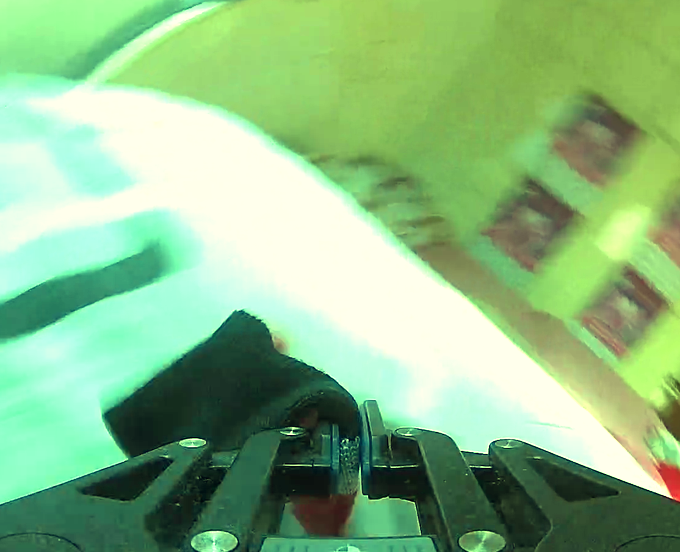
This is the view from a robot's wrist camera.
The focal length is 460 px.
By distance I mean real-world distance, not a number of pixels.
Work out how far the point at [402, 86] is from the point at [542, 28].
~1.2 meters.
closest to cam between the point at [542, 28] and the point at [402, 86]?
The point at [402, 86].
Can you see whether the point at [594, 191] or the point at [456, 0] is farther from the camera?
The point at [594, 191].
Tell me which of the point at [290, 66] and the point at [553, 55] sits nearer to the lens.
The point at [290, 66].
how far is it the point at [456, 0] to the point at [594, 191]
~1.3 meters.
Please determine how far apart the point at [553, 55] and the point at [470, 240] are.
~1.2 meters.
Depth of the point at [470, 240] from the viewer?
~2.6 meters.
